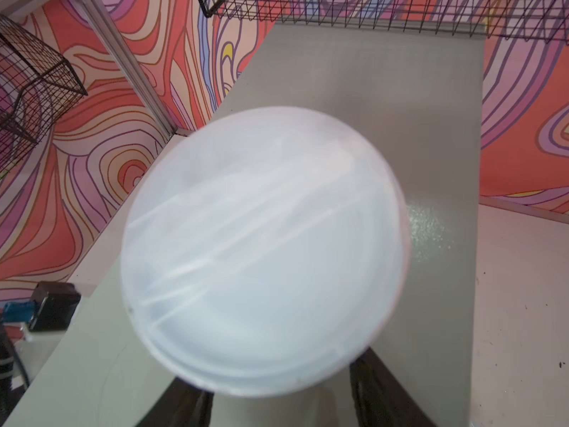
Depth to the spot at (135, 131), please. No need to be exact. 698 mm
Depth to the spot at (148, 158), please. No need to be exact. 760 mm
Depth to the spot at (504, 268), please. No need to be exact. 457 mm
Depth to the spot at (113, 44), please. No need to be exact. 572 mm
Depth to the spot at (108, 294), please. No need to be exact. 149 mm
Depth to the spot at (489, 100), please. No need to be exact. 406 mm
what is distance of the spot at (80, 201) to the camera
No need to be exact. 608 mm
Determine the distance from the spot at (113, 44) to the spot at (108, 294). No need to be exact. 680 mm
